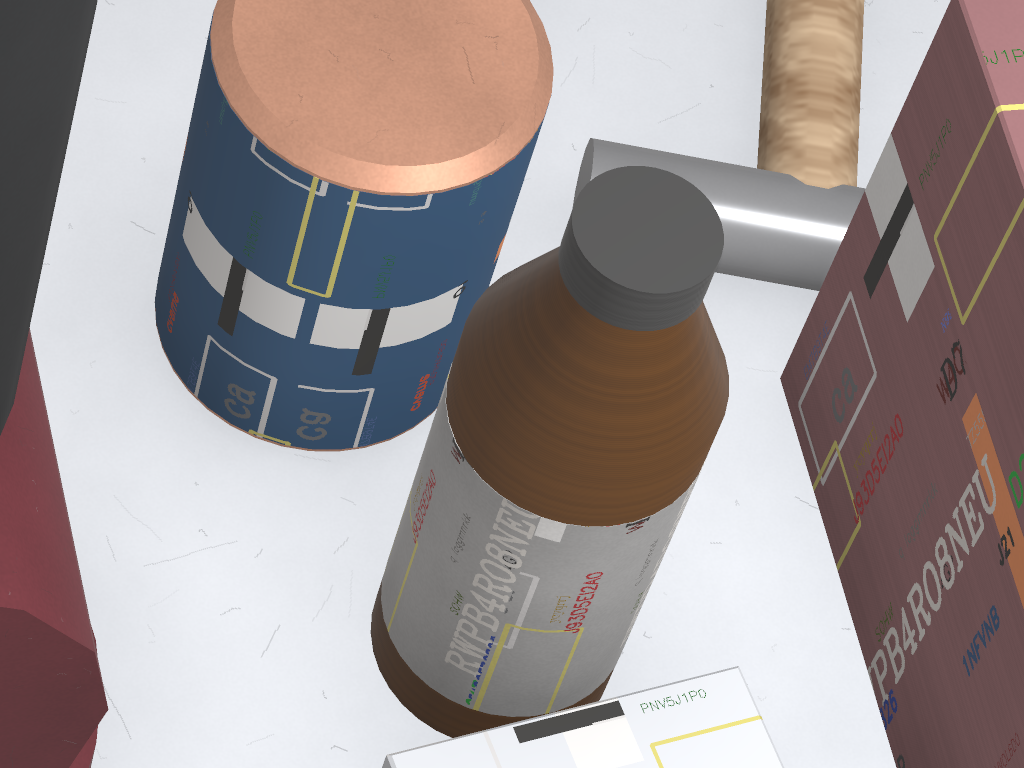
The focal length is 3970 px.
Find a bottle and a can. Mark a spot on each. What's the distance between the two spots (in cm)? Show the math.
Bottle: at (557, 462), depth ~ 78.6 cm
Can: at (344, 207), depth ~ 83.0 cm
Offset in the image plane ~ 6.8 cm
Depth offset = 83.0 - 78.6 = 4.4 cm
Distance = sqrt(offset in the image plane**2 + depth offset**2) = sqrt(6.8**2 + 4.4**2) = 8.1 cm
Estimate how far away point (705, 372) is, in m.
0.79
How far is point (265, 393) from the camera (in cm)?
89.2
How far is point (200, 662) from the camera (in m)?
0.88
